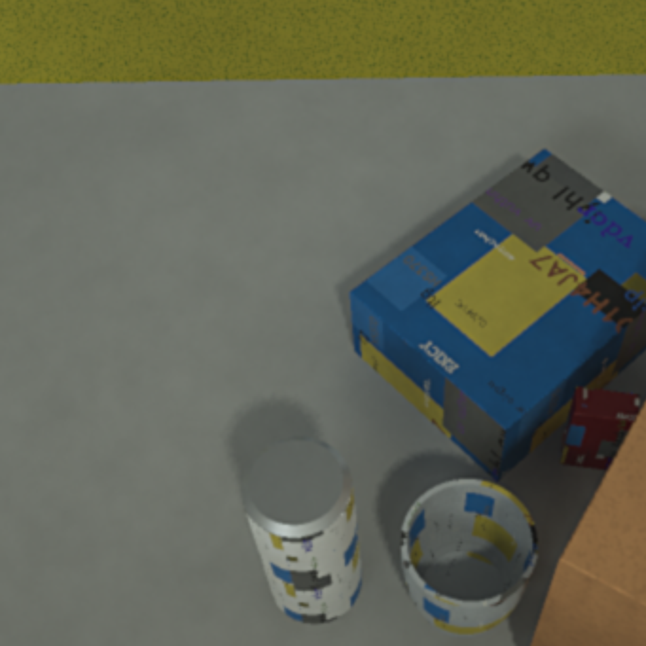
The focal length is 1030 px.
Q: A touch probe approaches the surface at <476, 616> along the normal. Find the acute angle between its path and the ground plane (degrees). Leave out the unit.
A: 2
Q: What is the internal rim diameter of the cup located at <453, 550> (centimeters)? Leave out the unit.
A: 7
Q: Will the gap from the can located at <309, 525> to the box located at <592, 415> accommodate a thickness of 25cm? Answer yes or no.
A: No.
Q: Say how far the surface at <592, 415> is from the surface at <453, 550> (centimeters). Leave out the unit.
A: 11
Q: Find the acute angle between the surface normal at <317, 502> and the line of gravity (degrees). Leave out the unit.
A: 0
